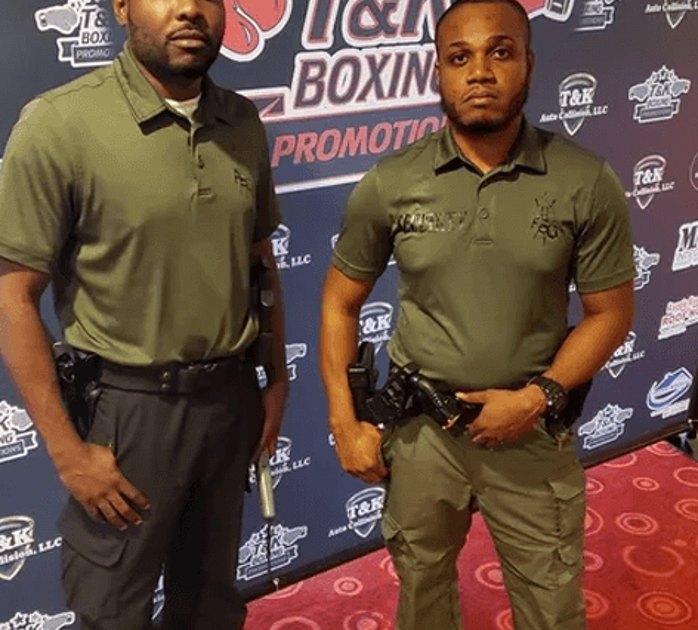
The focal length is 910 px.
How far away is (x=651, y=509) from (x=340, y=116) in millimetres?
2010

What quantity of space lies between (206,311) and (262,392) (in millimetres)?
362

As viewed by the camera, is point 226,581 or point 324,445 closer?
point 226,581

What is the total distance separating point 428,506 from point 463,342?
427mm

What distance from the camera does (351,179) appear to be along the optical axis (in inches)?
104

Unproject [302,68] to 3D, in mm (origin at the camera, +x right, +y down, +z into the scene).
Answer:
(-124, -655, 2418)

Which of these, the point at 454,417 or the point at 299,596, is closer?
the point at 454,417

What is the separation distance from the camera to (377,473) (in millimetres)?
2197

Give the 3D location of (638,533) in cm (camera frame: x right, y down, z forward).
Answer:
(105, 79, 338)

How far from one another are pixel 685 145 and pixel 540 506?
1849 mm

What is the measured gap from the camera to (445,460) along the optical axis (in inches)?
85.5

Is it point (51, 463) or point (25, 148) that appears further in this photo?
point (51, 463)

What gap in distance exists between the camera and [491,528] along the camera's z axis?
223 centimetres

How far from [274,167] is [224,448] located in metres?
0.85

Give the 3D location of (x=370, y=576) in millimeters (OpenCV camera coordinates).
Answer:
(71, 878, 3084)

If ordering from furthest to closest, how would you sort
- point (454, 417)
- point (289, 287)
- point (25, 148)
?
point (289, 287) → point (454, 417) → point (25, 148)

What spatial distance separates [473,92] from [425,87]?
0.84 meters

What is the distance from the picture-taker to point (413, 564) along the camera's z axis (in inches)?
88.8

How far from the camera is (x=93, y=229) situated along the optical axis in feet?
5.66

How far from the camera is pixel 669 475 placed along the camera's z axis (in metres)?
3.78

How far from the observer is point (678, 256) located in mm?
3613

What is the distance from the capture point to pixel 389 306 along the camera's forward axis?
2900 mm

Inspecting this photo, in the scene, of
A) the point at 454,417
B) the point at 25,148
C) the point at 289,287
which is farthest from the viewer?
the point at 289,287
